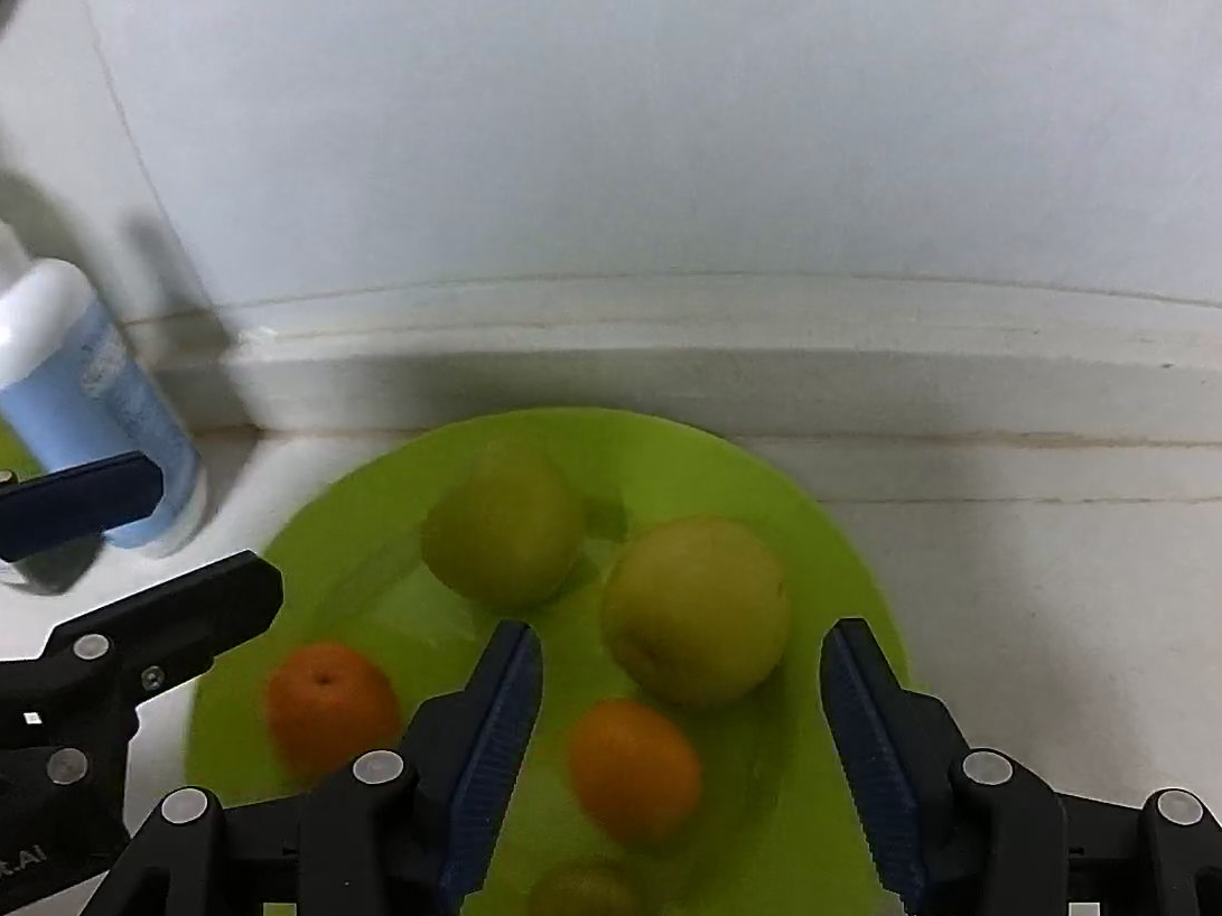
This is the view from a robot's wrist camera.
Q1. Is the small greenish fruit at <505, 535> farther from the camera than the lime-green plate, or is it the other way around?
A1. the small greenish fruit

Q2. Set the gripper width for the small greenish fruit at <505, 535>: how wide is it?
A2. around 0.042 meters

